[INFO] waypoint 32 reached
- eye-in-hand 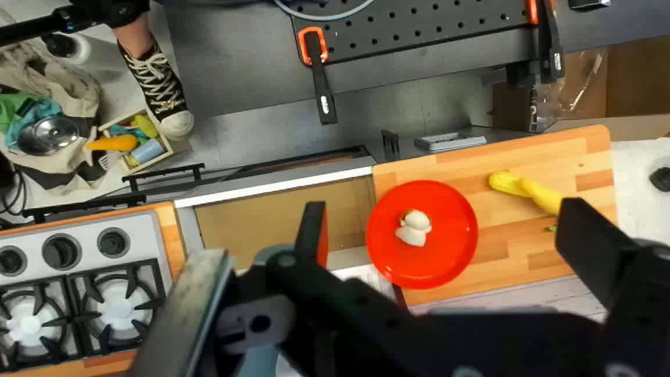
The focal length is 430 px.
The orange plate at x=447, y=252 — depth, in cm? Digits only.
72.1
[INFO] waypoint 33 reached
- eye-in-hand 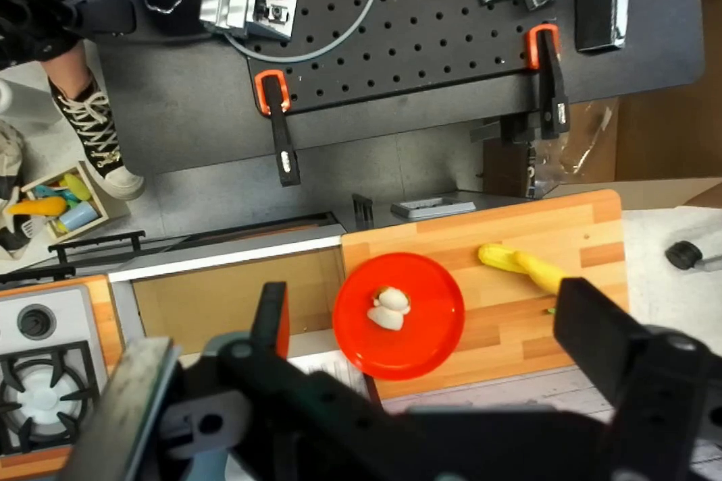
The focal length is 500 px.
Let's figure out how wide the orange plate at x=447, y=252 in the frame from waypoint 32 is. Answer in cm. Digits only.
18.7
